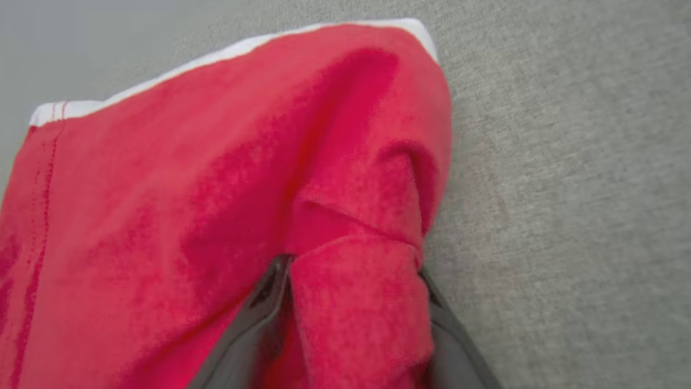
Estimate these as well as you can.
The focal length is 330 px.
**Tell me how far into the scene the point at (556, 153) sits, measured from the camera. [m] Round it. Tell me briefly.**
The camera is 0.10 metres from the point at (556, 153).

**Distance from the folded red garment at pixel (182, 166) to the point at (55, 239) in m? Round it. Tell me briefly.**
roughly 0.06 metres

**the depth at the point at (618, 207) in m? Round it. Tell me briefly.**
Around 0.09 metres.

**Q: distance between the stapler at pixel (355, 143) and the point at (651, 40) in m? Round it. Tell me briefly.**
No stapler in view, so I can't say.

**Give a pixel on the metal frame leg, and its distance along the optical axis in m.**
I'd need a view that shows the metal frame leg, and this one doesn't.

